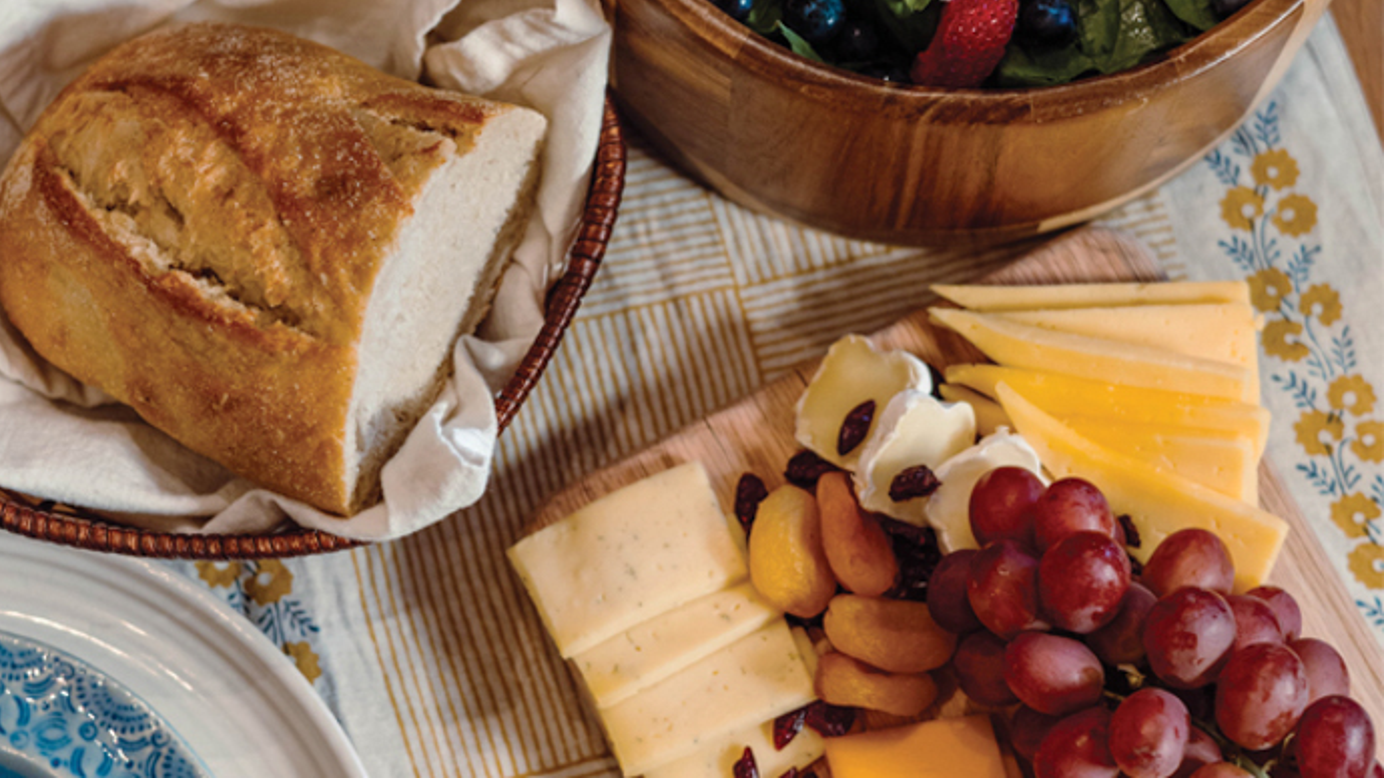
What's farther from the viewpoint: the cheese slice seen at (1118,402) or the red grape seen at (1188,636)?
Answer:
cheese slice
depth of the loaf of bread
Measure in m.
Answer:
0.424
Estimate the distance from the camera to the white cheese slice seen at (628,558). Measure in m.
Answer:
0.455
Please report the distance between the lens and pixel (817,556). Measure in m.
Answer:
0.454
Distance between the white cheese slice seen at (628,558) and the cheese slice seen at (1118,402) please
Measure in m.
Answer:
0.126
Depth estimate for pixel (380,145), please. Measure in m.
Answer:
0.431
